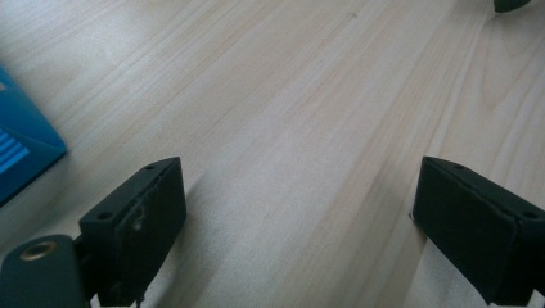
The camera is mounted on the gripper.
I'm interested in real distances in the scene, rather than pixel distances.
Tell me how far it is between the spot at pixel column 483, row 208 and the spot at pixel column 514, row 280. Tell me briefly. Estimated: 1.6 centimetres.
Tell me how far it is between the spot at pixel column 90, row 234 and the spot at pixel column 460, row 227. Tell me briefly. Estimated: 8.8 centimetres.
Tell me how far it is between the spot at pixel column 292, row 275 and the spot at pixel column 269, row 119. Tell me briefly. Estimated: 6.3 centimetres.
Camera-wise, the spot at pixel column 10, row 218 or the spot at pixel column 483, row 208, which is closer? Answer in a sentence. The spot at pixel column 483, row 208 is closer.
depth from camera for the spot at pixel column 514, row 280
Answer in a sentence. I'd say 6.0 centimetres.
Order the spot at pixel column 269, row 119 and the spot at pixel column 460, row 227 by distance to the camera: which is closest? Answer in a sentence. That's the spot at pixel column 460, row 227.
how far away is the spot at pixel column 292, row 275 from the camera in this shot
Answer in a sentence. It's 9.2 centimetres away.
